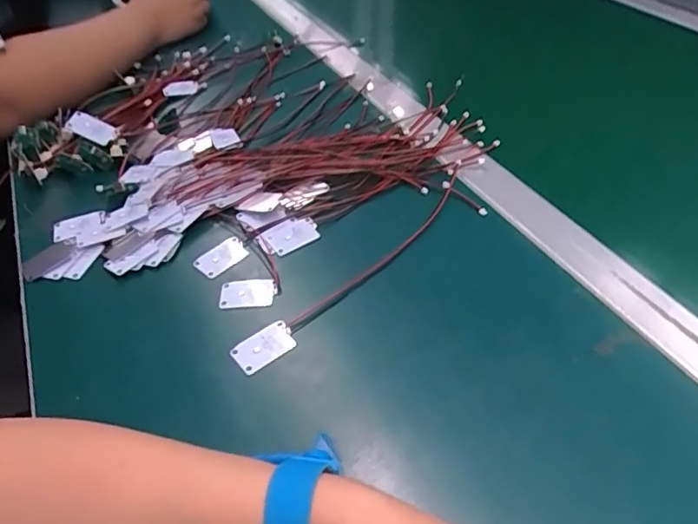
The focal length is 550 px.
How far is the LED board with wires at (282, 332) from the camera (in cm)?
40.6
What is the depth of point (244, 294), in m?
0.38
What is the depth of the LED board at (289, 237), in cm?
42.6
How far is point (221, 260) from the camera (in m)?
0.41
